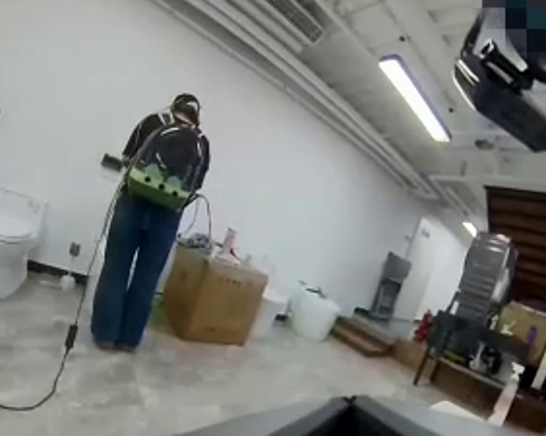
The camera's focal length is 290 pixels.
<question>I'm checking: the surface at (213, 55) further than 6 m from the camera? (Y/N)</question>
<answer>N</answer>
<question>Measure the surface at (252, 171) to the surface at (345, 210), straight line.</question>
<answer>1.41 m</answer>
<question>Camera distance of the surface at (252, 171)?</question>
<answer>3.08 m</answer>
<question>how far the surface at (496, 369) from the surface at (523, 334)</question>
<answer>0.64 m</answer>
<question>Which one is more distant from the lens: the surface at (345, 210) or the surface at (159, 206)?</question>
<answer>The surface at (345, 210)</answer>
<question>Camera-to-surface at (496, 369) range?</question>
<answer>2.34 m</answer>
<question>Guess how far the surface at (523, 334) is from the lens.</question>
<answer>2.03 m</answer>
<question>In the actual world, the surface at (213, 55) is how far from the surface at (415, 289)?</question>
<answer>4.89 m</answer>
